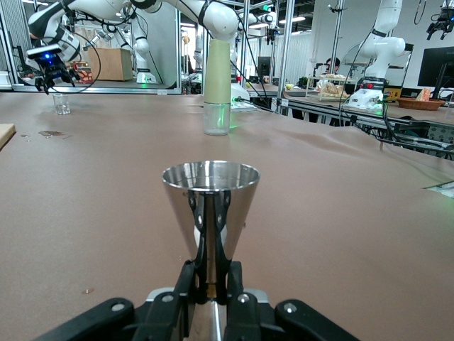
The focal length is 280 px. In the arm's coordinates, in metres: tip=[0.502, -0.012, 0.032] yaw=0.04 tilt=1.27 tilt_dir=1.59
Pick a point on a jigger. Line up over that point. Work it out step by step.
Jigger: at (211, 206)
Where the gripper would land: (212, 329)
Gap right in the picture ≈ 0.001 m
Gap up in the picture ≈ -0.021 m (measured parallel to the ground, though from here the point appears above the landing spot)
Picture right, in the arm's axes = (cos(yaw), sin(yaw)) = (cos(0.04), sin(0.04)) = (0.999, 0.040)
Picture up, in the arm's axes = (-sin(yaw), cos(yaw)) = (-0.040, 0.999)
Move = gap right × picture right + gap up × picture up = 0.001 × (0.999, 0.040) + (-0.021) × (-0.040, 0.999) = (0.002, -0.021) m
Target = tip + move = (0.502, -0.012) + (0.002, -0.021) = (0.504, -0.033) m
Distance to move = √(0.002² + (-0.021)²) = 0.021 m
Lined up before moving (within 0.02 m)? 0.021 ≥ 0.02, so no
